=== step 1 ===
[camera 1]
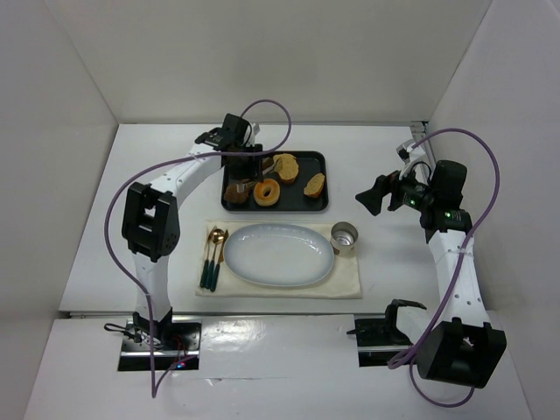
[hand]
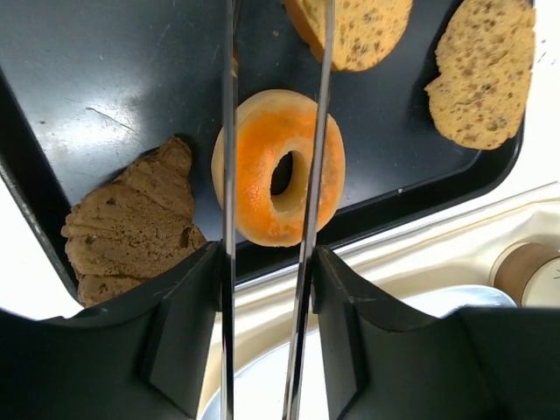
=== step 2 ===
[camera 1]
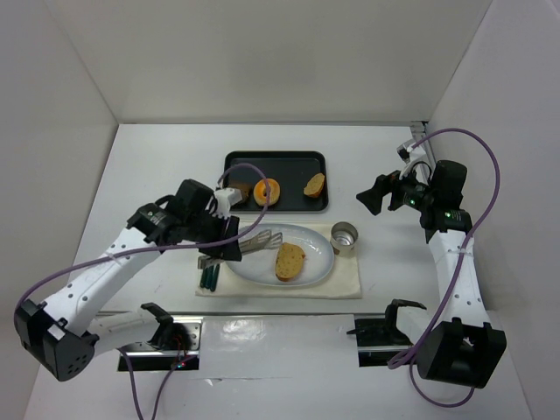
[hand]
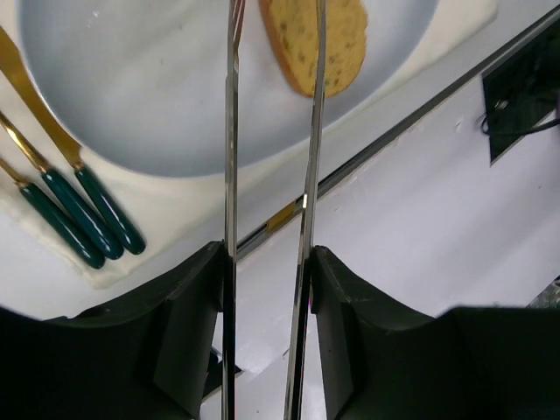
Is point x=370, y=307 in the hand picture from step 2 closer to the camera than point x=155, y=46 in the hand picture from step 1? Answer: Yes.
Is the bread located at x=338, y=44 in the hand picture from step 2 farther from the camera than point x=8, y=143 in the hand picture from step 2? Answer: Yes.
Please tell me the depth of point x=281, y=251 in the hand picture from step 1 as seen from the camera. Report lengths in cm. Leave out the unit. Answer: 24.8
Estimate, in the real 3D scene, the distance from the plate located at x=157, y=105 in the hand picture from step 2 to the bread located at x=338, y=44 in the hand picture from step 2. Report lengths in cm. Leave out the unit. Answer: 14.4
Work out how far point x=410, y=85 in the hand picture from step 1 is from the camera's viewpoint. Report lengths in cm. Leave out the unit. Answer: 24.7
